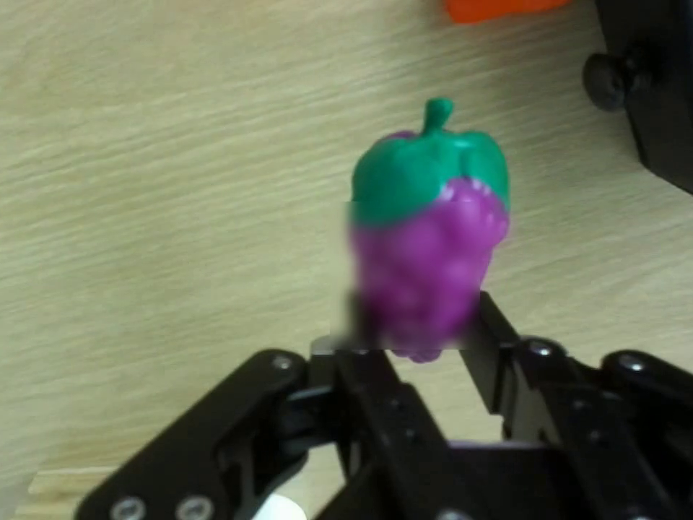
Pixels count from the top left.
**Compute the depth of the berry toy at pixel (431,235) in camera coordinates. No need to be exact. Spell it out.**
One hundred thirty-two millimetres

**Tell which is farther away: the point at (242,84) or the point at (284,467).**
The point at (242,84)

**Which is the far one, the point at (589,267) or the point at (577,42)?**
The point at (589,267)

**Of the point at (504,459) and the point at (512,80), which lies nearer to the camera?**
The point at (504,459)

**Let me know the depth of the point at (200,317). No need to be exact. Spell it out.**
Two hundred ninety-nine millimetres

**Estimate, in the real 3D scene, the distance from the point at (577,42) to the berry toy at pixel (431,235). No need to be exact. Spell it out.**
One hundred fifty-six millimetres

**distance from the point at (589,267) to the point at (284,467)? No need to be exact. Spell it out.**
Two hundred twenty-eight millimetres

